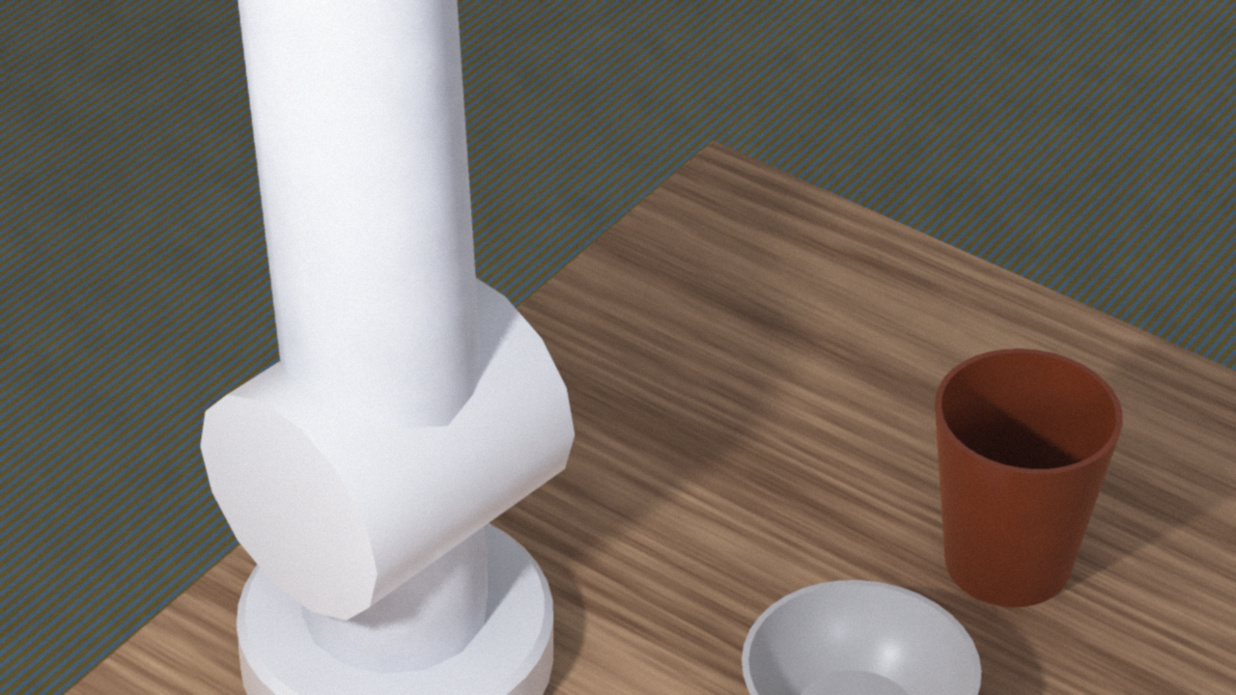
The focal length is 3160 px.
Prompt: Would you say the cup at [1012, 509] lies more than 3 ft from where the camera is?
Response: Yep

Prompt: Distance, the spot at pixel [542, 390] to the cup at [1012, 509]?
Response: 0.8 ft

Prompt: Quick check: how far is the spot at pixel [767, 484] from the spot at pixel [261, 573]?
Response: 0.8 ft

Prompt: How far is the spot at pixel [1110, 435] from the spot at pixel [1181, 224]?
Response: 5.7 ft

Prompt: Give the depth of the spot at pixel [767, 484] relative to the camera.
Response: 5.0 ft

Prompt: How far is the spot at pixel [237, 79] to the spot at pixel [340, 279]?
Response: 6.8 ft

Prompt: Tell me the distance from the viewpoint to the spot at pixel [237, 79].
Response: 10.8 ft

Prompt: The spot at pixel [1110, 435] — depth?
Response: 4.7 ft

